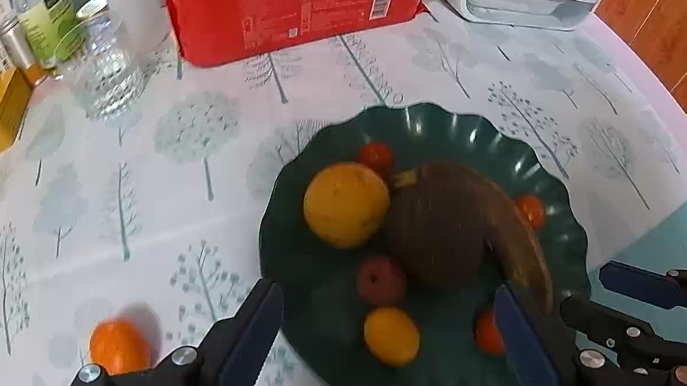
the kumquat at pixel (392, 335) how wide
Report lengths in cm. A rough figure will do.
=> Approx. 3 cm
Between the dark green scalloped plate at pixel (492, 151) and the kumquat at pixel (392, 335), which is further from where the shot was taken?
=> The dark green scalloped plate
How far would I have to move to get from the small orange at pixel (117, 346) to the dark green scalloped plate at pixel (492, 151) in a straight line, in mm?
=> Approx. 316 mm
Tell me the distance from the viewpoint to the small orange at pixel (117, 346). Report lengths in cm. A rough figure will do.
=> Approx. 16 cm
